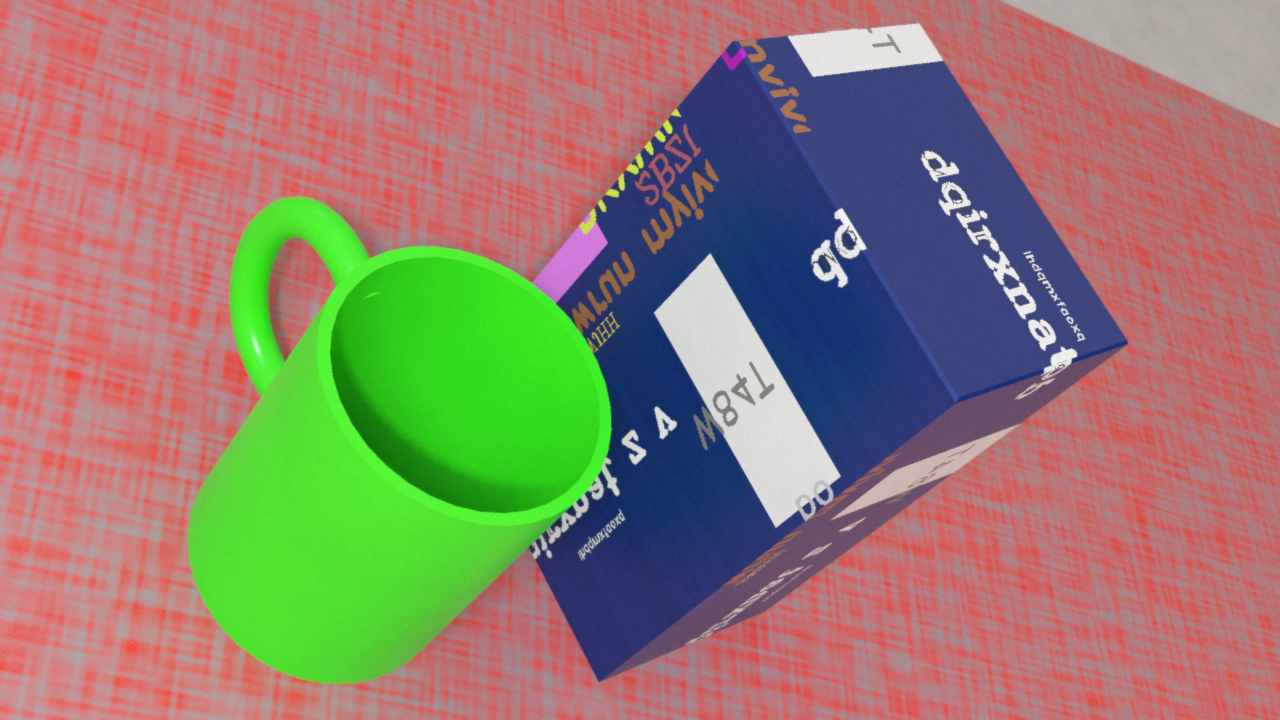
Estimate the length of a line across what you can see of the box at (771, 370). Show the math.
Actual size ≈ 11.8 cm
Endpoints: (625, 171), (884, 523)
Size in the image = √((884 - 625)² + (523 - 171)²) = 437 px
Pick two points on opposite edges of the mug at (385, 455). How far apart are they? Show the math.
Actual size ≈ 11.4 cm
Endpoints: (309, 679), (456, 250)
Size in the image = √((456 - 309)² + (679 - 250)²) = 453 px
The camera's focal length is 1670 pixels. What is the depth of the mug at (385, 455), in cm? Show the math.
Distance = focal length · actual size / size in the image = 1670 · 11.4 / 453 = 42.0 cm
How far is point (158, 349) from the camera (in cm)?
44.5
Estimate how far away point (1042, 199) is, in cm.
70.1
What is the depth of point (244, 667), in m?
0.41
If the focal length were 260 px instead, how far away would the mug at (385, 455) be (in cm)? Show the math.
Distance = focal length · actual size / size in the image = 260 · 11.4 / 453 = 6.5 cm
